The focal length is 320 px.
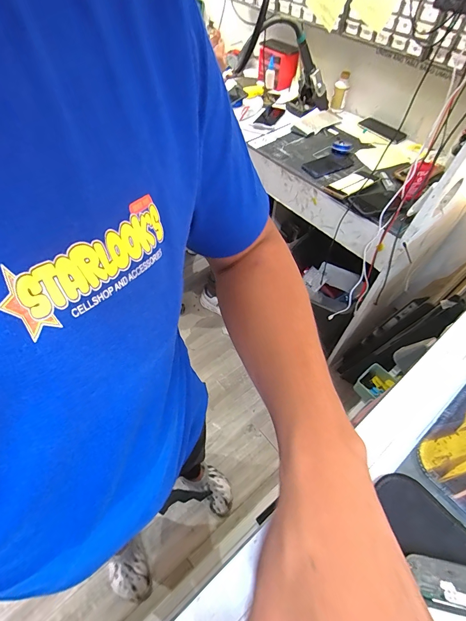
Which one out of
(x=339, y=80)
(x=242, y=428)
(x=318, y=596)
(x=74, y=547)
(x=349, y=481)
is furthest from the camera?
(x=242, y=428)

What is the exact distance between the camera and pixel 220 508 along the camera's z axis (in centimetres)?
107.4

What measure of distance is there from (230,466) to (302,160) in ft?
3.558

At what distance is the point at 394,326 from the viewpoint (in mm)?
1047

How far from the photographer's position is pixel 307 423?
0.201 meters

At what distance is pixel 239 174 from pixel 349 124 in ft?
3.329

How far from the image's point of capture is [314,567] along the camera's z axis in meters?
0.151

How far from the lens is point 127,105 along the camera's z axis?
0.153m

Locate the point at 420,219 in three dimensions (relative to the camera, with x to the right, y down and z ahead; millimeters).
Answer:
(424, -205, 719)

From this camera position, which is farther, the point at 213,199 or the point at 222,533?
the point at 222,533

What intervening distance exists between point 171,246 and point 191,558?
117.8 cm

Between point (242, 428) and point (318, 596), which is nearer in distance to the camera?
point (318, 596)

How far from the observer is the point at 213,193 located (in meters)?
0.250

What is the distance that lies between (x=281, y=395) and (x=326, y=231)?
2.680 feet

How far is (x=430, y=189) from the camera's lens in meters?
0.721

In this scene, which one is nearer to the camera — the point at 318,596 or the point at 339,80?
the point at 318,596

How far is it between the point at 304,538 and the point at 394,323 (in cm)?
101.8

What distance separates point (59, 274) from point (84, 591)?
4.182ft

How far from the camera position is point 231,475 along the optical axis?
3.855 feet

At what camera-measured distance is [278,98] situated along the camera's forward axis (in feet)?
3.722

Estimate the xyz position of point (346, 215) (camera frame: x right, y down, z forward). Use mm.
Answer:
(304, -256, 856)

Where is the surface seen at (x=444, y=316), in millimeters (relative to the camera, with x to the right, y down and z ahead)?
(545, 14, 823)

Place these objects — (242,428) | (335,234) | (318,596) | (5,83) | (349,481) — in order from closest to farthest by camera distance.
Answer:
(5,83) < (318,596) < (349,481) < (335,234) < (242,428)
